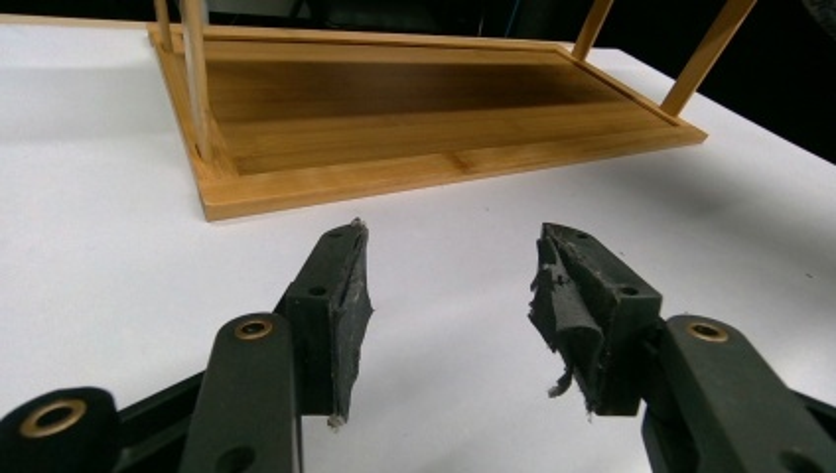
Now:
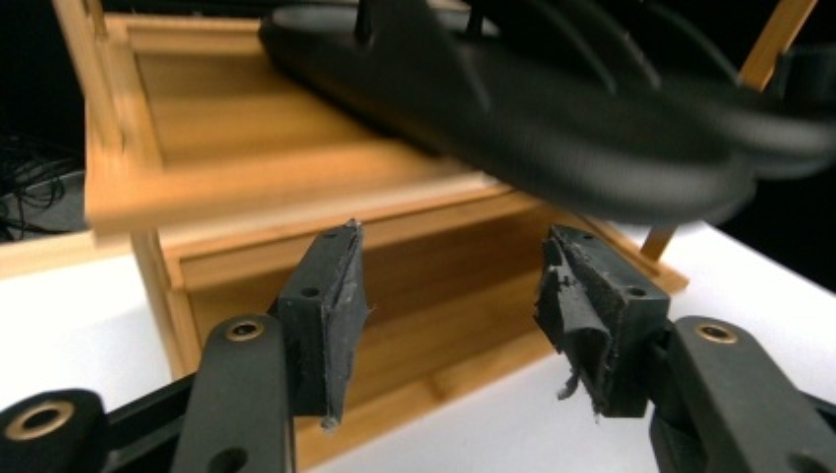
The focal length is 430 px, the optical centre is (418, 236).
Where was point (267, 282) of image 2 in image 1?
[275, 68]
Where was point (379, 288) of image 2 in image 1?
[395, 90]
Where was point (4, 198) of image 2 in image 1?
out of view
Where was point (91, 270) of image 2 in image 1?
[78, 35]
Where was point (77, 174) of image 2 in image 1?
hidden
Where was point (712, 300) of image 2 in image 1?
[729, 155]
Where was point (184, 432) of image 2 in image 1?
on the gripper
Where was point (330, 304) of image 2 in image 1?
on the gripper
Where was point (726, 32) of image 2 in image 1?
out of view
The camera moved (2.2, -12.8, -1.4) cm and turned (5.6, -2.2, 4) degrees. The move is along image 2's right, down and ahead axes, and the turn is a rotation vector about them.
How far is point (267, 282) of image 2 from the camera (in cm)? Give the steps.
Same point in image 1: (275, 68)
Lens distortion: small
With the camera's turn undone = (275, 68) rotated by (-5.6, 2.2, -4) degrees = (288, 126)
Parallax in y = 126 − 282 = -156 px
Pixels from centre = 126 − 236 = -110 px
Depth = (focal length × move down − pixels from centre × move ahead) / parallax = (430 × (-12.8) − (-110) × (-1.4)) / (-156) = (-5504 − 154) / (-156) = -5658 / (-156) = 36.3 cm
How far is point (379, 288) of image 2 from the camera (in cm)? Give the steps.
Same point in image 1: (395, 90)
Lens distortion: small
With the camera's turn undone = (395, 90) rotated by (-5.6, 2.2, -4) degrees = (404, 137)
Parallax in y = 137 − 288 = -151 px
Pixels from centre = 137 − 236 = -99 px
Depth = (focal length × move down − pixels from centre × move ahead) / parallax = (430 × (-12.8) − (-99) × (-1.4)) / (-151) = (-5504 − 138.6) / (-151) = -5642.6 / (-151) = 37.4 cm
